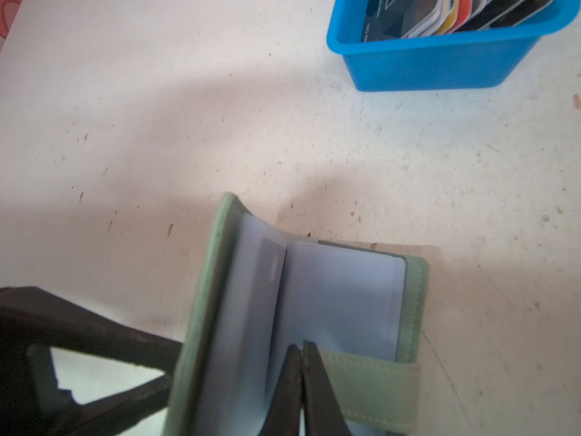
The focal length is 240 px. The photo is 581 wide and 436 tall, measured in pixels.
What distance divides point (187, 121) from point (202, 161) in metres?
0.043

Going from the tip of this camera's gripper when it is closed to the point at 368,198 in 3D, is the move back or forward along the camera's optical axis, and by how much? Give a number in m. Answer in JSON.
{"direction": "forward", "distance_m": 0.041}

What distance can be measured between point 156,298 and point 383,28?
21.1 cm

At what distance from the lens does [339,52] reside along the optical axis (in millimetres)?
117

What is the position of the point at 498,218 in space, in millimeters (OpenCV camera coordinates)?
(98, 0, 111)

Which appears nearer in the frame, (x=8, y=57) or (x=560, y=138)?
(x=560, y=138)

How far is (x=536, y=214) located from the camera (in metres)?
0.106

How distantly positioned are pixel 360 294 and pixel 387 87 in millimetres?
111

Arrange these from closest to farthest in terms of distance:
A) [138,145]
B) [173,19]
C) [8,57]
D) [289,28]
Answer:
[289,28] < [138,145] < [173,19] < [8,57]

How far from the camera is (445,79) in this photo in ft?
0.404

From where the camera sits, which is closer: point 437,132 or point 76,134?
point 437,132

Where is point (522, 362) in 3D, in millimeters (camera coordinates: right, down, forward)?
(96, 56, 98)

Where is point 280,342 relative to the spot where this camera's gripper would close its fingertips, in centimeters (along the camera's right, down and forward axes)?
(-0.7, 0.7, 2.6)

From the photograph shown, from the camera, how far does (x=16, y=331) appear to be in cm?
8.7

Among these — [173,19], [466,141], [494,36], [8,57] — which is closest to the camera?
[494,36]

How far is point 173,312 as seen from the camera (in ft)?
0.549

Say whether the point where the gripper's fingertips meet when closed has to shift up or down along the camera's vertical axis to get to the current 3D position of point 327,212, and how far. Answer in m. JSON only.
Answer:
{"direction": "up", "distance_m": 0.053}

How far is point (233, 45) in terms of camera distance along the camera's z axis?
0.206 meters

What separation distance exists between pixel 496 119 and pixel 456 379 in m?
0.119

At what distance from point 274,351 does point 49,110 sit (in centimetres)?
37.9

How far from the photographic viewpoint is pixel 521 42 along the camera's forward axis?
9.5cm

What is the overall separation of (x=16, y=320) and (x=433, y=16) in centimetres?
19.1

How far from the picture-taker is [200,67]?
0.215 metres

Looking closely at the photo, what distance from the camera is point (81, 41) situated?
12.31 inches

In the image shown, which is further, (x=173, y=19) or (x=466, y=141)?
(x=173, y=19)

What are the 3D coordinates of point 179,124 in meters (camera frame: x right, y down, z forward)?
(-0.093, -0.074, 0.209)

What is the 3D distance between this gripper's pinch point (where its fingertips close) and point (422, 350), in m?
0.062
